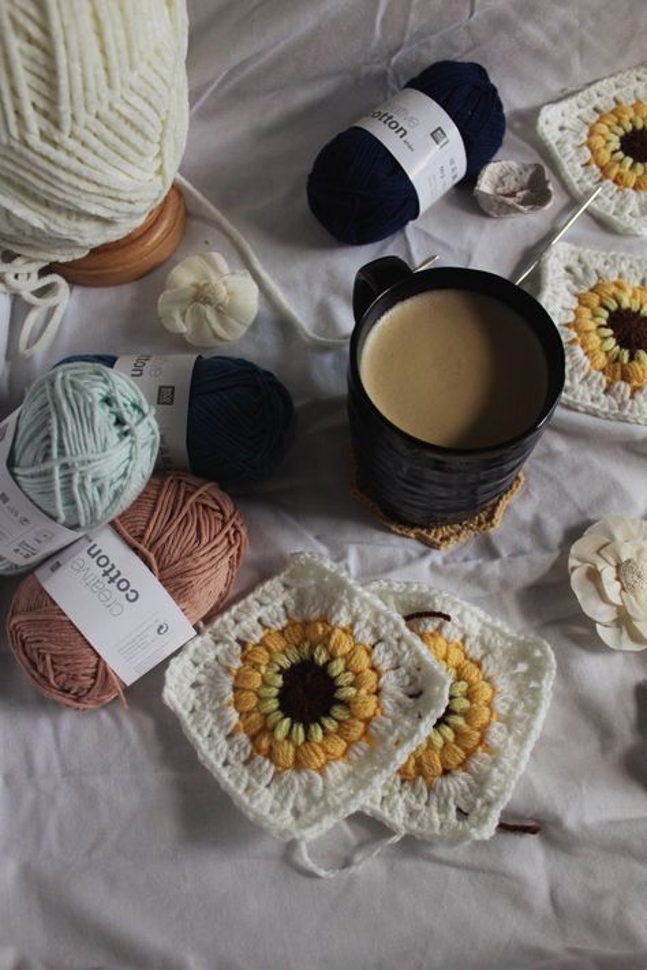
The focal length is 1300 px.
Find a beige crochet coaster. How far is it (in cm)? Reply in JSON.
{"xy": [453, 528], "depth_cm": 61.2}
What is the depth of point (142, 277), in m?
0.662
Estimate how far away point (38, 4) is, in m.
0.503
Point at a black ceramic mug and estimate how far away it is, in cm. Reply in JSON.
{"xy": [414, 459], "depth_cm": 52.7}
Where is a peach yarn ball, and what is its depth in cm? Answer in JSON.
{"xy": [176, 560], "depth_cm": 57.0}
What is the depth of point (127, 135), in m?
0.554
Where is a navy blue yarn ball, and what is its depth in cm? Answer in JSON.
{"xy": [232, 419], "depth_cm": 59.0}
